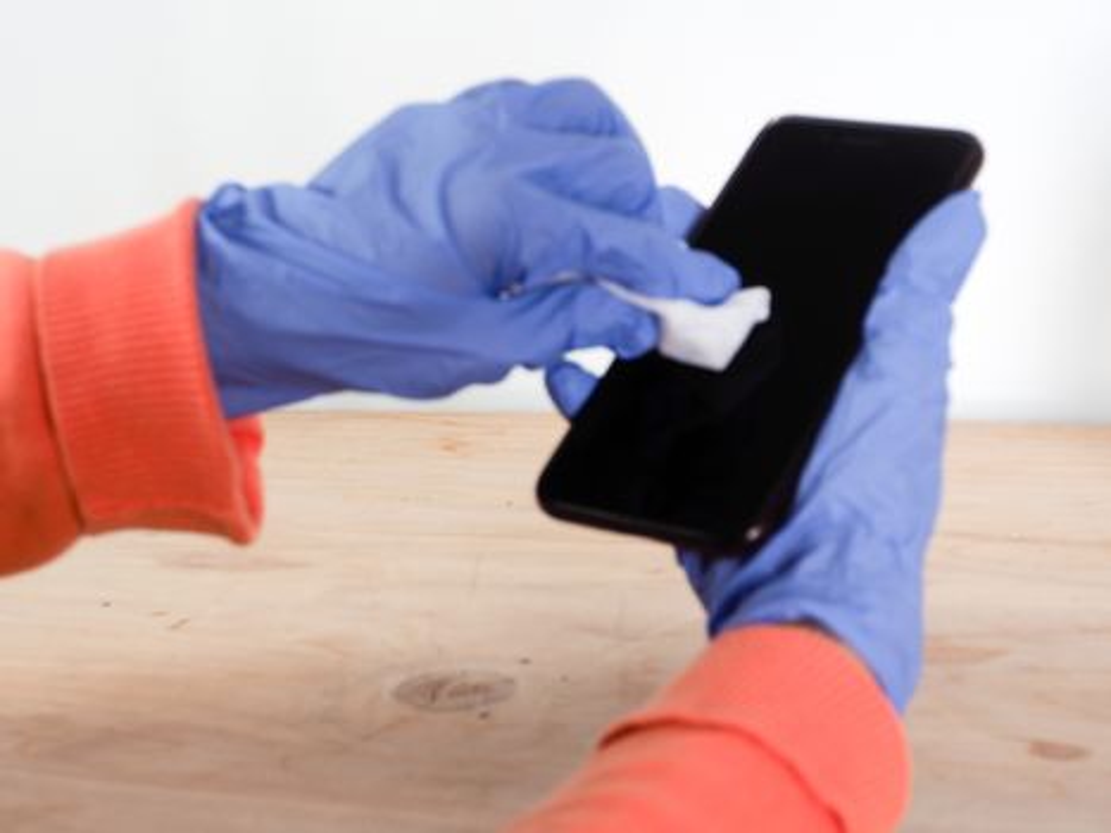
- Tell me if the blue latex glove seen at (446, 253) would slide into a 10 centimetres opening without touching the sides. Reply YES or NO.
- YES
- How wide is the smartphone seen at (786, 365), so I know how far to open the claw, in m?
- 0.065 metres
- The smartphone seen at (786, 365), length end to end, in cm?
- 15.6 centimetres
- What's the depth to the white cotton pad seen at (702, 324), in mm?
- 767 millimetres
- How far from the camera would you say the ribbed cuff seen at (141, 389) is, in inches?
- 28.7 inches
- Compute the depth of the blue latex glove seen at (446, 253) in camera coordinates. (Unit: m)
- 0.746 metres
